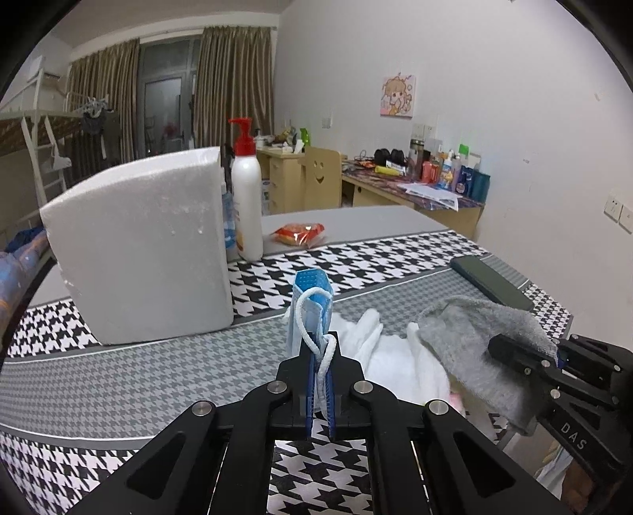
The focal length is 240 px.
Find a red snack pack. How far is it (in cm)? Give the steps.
Location: (297, 235)
Opposite edges: (274, 235), (319, 235)
Size in pixels = 319 - 274 = 45 px
Real size ≈ 7.3 cm
Depth = focal length × real size / size in pixels = 240 × 7.3 / 45 = 38.9 cm
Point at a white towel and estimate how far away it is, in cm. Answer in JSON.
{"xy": [396, 363], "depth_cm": 18.7}
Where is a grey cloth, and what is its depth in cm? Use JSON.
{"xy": [458, 326], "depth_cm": 17.1}
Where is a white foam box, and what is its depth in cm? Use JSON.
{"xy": [137, 235], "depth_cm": 14.5}
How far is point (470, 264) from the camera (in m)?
0.356
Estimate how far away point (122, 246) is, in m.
0.143
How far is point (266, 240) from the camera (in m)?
0.396
